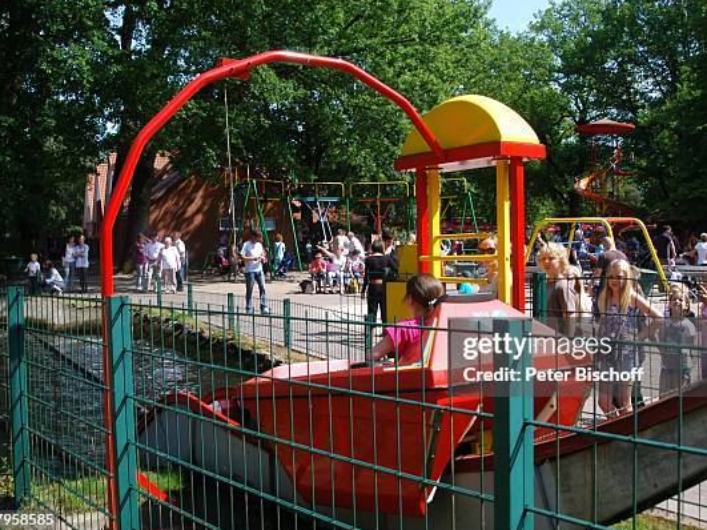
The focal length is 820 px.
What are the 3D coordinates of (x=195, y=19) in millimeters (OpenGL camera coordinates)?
(-4424, 6864, -23027)

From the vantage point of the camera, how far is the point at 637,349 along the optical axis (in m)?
3.35

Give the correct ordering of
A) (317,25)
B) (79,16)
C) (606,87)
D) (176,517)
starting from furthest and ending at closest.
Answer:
(606,87) > (317,25) > (79,16) > (176,517)

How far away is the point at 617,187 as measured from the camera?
43666 mm

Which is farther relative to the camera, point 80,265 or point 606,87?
point 606,87

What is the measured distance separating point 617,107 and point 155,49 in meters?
30.1

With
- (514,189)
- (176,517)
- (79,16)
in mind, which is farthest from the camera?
(79,16)

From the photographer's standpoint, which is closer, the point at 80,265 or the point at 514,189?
the point at 514,189

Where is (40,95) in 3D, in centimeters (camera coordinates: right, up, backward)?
(-824, 447, -2180)

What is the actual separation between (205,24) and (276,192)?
338 inches

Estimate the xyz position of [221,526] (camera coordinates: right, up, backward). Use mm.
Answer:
(-793, -1575, -4947)

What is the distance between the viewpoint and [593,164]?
38705mm

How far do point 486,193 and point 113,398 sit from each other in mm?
41222

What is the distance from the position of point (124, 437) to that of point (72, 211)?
226ft

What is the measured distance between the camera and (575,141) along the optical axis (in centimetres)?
4516

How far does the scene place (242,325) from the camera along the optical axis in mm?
8099

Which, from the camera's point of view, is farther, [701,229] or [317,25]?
[701,229]

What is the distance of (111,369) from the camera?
418 centimetres

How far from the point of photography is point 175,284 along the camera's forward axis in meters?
22.7

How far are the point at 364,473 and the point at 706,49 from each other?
3292cm

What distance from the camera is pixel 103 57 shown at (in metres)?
21.5

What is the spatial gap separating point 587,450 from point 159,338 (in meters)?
2.46

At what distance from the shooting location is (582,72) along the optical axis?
45.5 m
